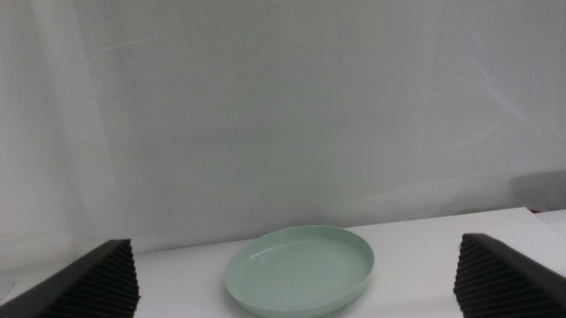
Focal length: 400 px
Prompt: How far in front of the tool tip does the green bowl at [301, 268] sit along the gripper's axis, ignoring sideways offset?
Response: ~33.5 cm

